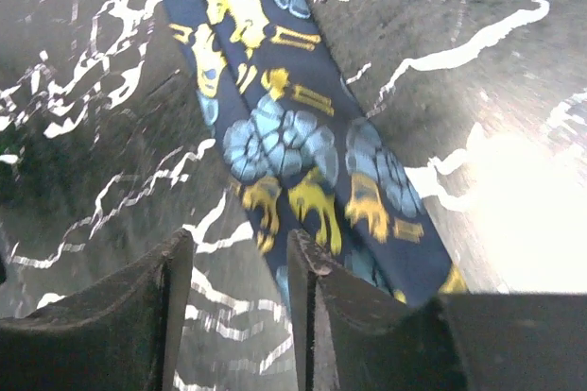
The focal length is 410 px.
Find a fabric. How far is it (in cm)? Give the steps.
Position in the image: (320, 180)
Endpoints: (227, 164), (354, 97)
Size in pixels = √((354 - 227)² + (164 - 97)²) = 144 px
True size ≈ 6.5 cm
Distance = focal length · true size / size in pixels = 410 · 6.5 / 144 = 18.5 cm
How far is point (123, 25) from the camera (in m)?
0.218
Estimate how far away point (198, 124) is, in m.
0.206
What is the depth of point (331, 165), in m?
0.170
